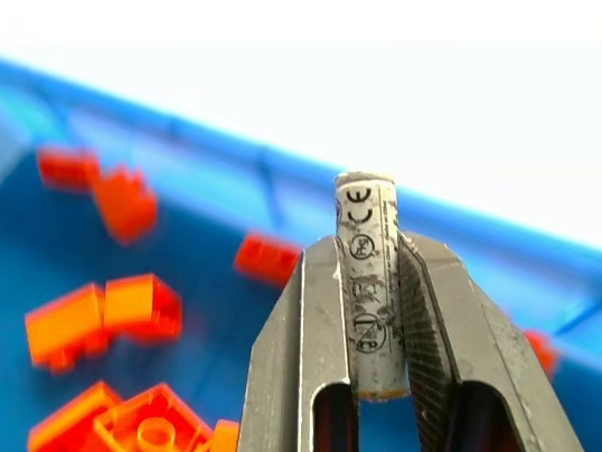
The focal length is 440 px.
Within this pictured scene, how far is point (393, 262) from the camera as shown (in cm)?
9.2

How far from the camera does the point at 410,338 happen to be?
80 mm

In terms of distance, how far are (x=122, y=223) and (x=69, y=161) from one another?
0.168 feet

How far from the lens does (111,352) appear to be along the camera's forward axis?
0.194 m

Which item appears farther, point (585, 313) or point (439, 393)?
point (585, 313)

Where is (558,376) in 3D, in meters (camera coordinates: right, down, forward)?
(0.098, 0.057, 0.166)

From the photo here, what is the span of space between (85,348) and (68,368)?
0.040 ft

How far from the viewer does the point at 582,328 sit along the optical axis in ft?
0.514

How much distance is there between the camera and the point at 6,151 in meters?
0.245

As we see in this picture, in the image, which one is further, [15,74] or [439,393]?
[15,74]

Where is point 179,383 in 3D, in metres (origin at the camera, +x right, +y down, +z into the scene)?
(-0.050, 0.065, 0.185)

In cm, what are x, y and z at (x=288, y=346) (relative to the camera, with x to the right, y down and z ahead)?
(-0.2, 1.7, 6.5)

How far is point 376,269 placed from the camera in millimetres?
91

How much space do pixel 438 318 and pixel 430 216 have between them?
0.084m

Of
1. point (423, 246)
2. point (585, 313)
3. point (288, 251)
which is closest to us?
point (423, 246)

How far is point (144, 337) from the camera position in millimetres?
192

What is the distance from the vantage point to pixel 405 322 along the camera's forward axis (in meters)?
0.085

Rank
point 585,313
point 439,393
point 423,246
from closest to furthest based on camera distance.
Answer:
point 439,393 → point 423,246 → point 585,313

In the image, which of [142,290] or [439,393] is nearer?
[439,393]

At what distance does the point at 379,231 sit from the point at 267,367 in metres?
0.043

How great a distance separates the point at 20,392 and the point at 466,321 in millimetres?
201

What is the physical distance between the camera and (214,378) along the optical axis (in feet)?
0.604

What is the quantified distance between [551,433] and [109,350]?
0.185 meters
